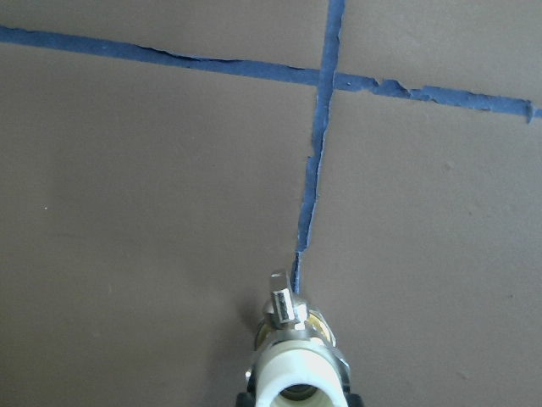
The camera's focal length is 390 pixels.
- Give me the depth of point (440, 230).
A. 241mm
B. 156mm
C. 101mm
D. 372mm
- A. 241mm
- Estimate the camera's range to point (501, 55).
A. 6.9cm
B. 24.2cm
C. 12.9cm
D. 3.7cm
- B. 24.2cm
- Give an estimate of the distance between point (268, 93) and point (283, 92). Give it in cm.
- 0.9cm
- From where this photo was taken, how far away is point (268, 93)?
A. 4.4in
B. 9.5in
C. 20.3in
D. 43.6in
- B. 9.5in
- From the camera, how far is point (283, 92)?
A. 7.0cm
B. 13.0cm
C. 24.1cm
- C. 24.1cm
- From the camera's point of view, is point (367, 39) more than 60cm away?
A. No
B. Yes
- A. No
